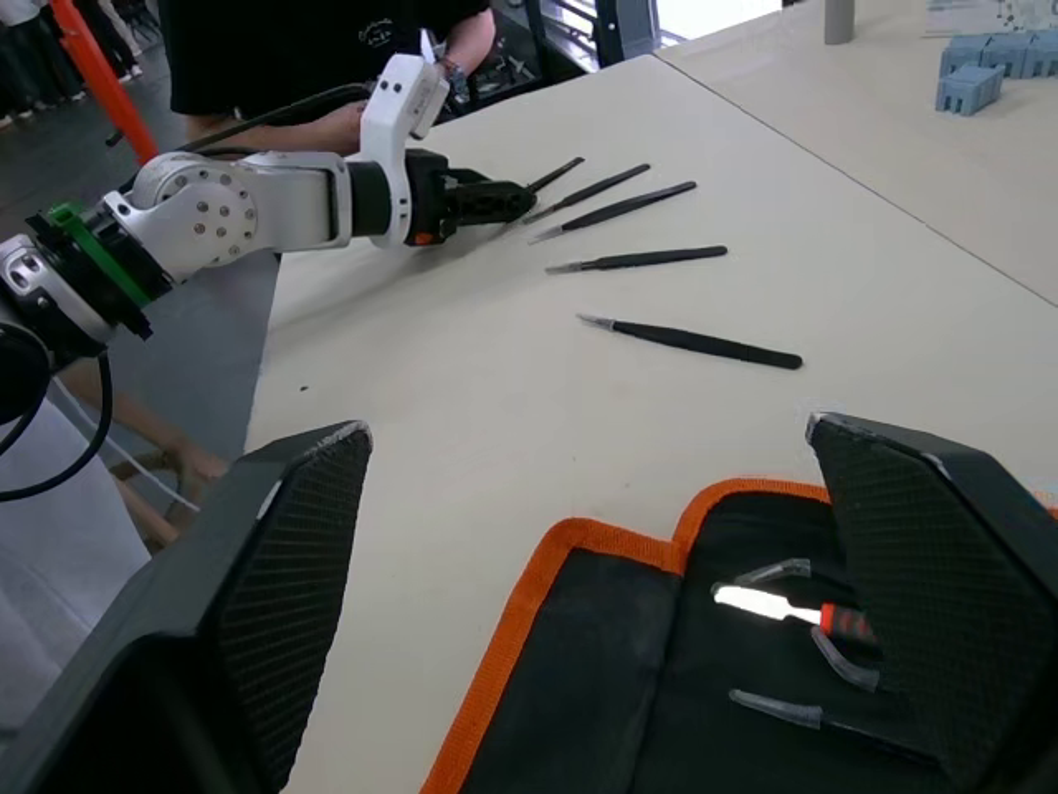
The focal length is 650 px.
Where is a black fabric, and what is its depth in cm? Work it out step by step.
Pixel: (567, 727)
Edges: (515, 667), (648, 708)
Apparent size = √((648 − 515)² + (708 − 667)²) = 139 px
Physical size ≈ 4.5 cm
Distance from the camera = focal length × physical size / apparent size = 650 × 4.5 / 139 = 21.0 cm
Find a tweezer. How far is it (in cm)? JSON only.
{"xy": [630, 205], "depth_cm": 43.5}
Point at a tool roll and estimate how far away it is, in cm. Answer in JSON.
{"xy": [615, 660], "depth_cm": 21.2}
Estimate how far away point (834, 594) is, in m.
0.21
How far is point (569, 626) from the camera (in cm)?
22.4
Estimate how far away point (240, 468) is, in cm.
7.5
